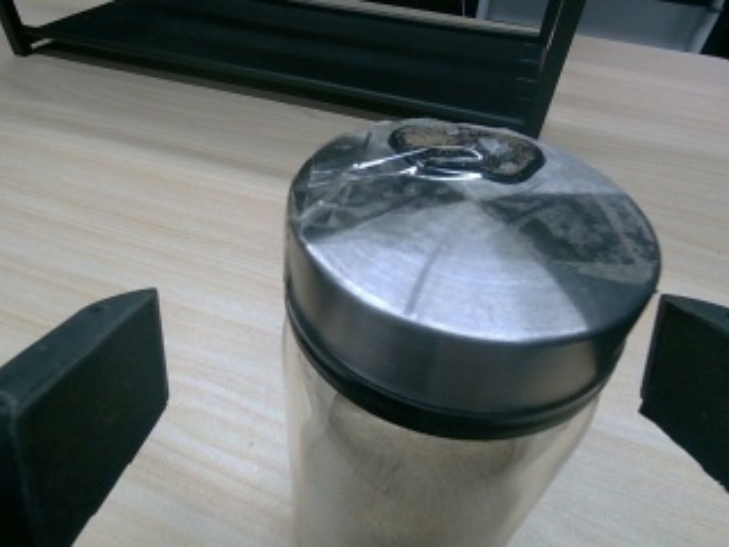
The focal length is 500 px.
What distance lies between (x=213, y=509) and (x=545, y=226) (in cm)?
13.0

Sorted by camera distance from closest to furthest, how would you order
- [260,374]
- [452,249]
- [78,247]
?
[452,249], [260,374], [78,247]

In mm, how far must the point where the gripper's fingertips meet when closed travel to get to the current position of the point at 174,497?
96

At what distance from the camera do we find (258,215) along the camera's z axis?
0.861 ft

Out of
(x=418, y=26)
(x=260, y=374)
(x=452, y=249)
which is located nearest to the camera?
(x=452, y=249)

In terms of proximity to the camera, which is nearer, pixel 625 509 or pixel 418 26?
pixel 625 509

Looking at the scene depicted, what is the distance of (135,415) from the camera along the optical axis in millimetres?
76

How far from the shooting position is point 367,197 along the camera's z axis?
0.07m

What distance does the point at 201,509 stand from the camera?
146mm

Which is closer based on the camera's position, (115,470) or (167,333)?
(115,470)

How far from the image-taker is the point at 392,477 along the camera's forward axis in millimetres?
73

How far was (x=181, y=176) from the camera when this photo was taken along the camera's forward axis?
286 millimetres

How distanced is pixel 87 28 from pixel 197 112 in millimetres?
165

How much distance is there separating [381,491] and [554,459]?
0.03 m

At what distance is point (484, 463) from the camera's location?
0.220ft

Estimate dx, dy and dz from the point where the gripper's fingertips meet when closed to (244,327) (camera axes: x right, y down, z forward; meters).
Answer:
(-0.056, 0.015, 0.090)

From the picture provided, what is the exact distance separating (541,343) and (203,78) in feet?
1.34

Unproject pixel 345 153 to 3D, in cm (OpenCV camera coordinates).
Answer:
(-0.3, -1.8, 7.6)

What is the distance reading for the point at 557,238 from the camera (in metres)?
0.07

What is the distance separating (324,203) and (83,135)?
31.5cm

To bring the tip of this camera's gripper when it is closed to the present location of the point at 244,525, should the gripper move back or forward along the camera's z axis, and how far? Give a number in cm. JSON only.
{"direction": "forward", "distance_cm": 3.1}

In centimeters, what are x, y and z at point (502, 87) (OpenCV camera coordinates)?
(10.2, -13.8, 36.7)

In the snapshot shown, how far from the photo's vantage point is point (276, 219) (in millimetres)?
260

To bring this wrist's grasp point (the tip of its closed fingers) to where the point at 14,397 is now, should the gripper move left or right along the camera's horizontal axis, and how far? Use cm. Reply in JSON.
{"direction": "left", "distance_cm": 4.5}

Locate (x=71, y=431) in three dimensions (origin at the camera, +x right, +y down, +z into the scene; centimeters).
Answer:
(-3.6, 2.0, 6.0)

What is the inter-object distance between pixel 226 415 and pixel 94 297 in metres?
0.09

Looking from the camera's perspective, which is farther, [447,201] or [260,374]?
[260,374]
